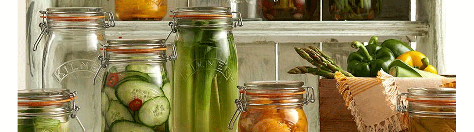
<question>Looking at the picture, what's the actual width of the green bell pepper @ <368, 59>? Reply in plain English.</question>
<answer>A grasp on the green bell pepper @ <368, 59> requires a jaw opening of about 9 cm.</answer>
<question>longest dimension the sliced cucumber @ <137, 91>
Reply in plain English.</question>
<answer>The estimate for the length of the sliced cucumber @ <137, 91> is 7 cm.</answer>
<question>Held next to each other, which is bigger, the metal wire bail clasp @ <239, 106> or the orange rubber seal @ <134, 50>? Reply in plain English.</question>
<answer>The larger object between the metal wire bail clasp @ <239, 106> and the orange rubber seal @ <134, 50> turns out to be the orange rubber seal.</answer>
<question>Compute the real length of the metal clasp lever @ <43, 30>. Reply in plain English.</question>
<answer>Judging from the image, the metal clasp lever @ <43, 30> is about 6 cm long.</answer>
<question>How far does the metal clasp lever @ <43, 30> lie from the point of view of this shot? Reply in plain English.</question>
<answer>The distance from the camera to the metal clasp lever @ <43, 30> is 154 cm.</answer>
